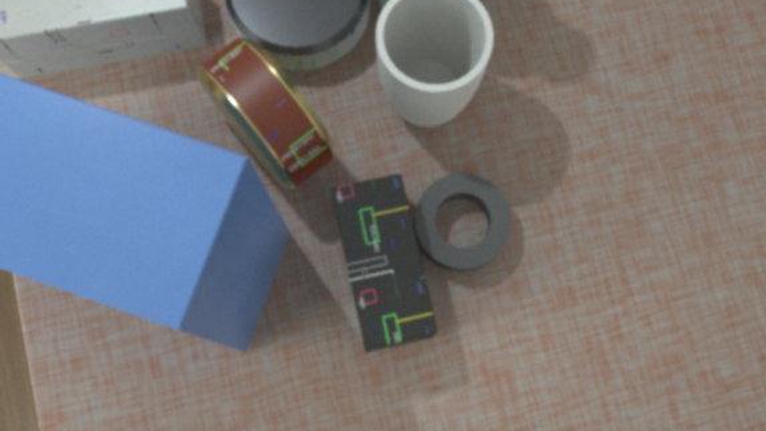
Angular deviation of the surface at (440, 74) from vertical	90 deg
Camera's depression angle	80 deg
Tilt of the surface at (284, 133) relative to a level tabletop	36 deg
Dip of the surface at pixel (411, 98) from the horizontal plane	89 deg
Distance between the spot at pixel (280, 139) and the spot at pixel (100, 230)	139 mm
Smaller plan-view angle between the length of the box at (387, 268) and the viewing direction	12 deg
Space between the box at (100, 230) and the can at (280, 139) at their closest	18 mm
